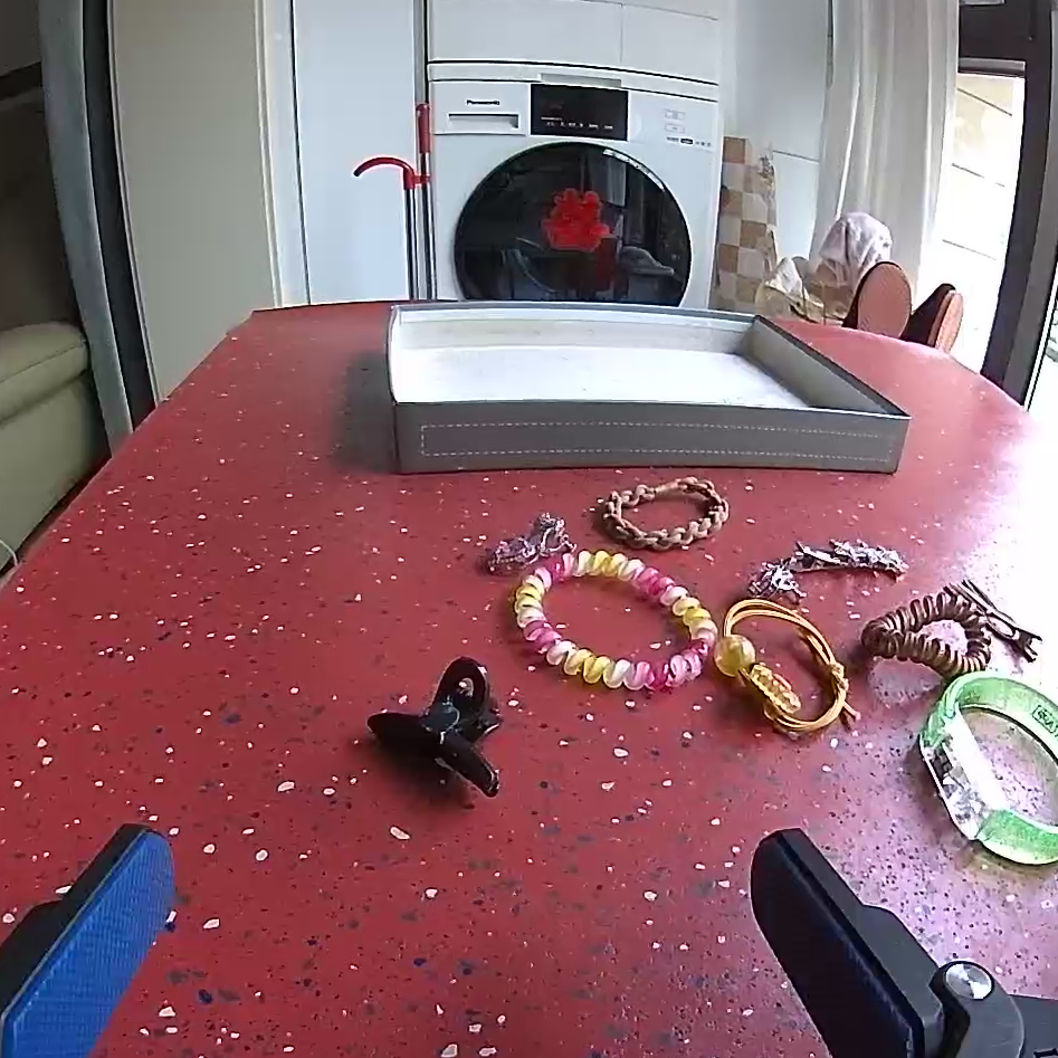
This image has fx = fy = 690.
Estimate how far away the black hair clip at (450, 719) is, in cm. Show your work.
Physical size ≈ 2.9 cm
Edge pixels: (431, 760), (478, 663)
Size in pixels = sqrt((478 - 431)^2 + (760 - 663)^2) = 108 px
Depth = focal length * physical size / size in pixels = 690 * 2.9 / 108 = 18.5 cm
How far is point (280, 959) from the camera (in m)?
0.15
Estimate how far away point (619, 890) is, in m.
0.16
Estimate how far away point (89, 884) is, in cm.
8.6
